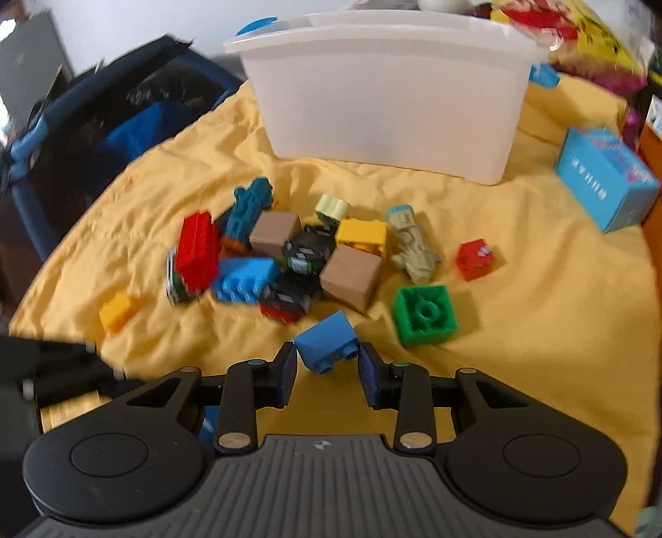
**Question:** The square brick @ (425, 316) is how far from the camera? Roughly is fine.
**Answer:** 176 mm

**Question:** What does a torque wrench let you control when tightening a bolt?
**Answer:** It lets you control how much twisting force is applied to the bolt.

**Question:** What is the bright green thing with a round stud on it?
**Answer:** It's a green toy building brick.

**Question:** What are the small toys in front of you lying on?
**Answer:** They're lying on a wrinkled yellow cloth.

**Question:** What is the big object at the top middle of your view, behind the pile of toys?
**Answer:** It's a translucent white plastic storage tub.

